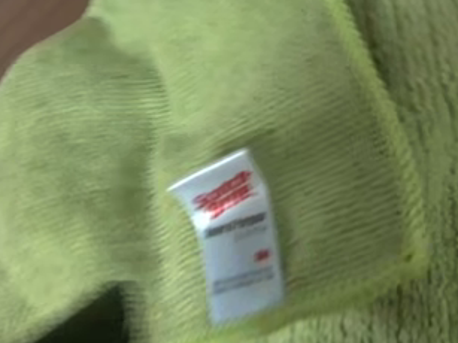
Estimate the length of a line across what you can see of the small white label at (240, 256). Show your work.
Actual size ~ 3.6 cm
Endpoints: (210, 166), (258, 311)
Apparent size = sqrt((258 - 210)**2 + (311 - 166)**2) = 153 px
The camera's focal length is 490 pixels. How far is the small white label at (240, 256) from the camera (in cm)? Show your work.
Depth = focal length * actual size / apparent size = 490 * 3.6 / 153 = 11.5 cm
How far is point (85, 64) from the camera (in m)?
0.169
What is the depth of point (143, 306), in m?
0.136
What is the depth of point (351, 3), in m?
0.131
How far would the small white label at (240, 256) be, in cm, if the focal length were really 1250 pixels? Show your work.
Depth = focal length * actual size / apparent size = 1250 * 3.6 / 153 = 29.4 cm
